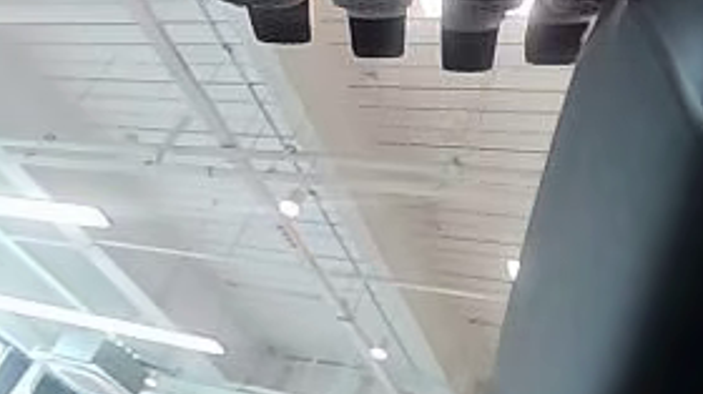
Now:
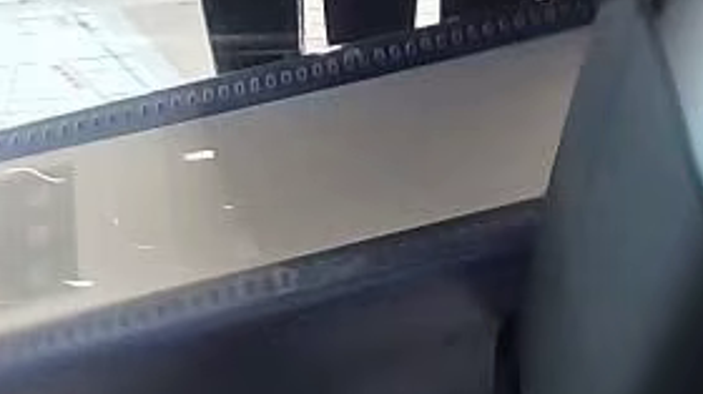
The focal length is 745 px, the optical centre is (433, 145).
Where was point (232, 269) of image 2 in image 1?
out of view
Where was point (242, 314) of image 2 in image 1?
out of view
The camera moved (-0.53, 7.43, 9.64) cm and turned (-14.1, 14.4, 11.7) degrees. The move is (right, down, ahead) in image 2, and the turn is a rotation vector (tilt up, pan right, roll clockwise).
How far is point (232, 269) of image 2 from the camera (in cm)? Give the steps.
Same point in image 1: out of view, so can't triangulate
Depth by eye: about 10.4 cm
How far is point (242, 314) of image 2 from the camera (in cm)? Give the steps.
Same point in image 1: out of view, so can't triangulate
Depth by eye: about 10.2 cm
